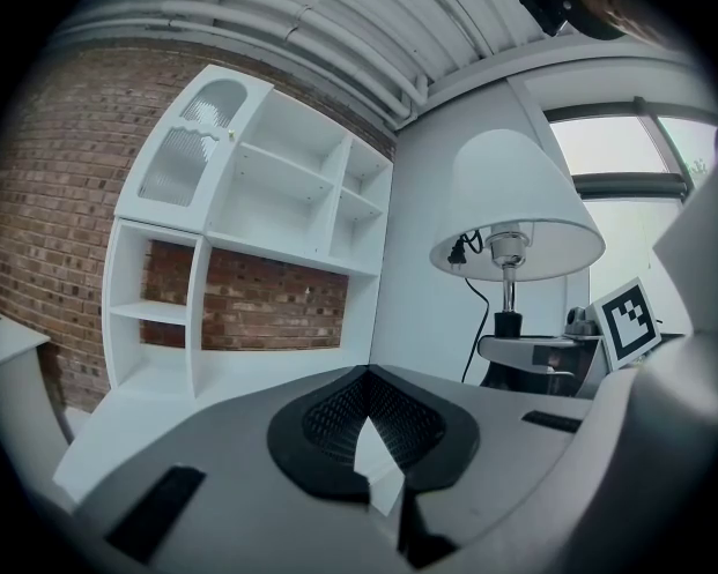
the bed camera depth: Not in this picture.
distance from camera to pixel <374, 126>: 1146 millimeters.
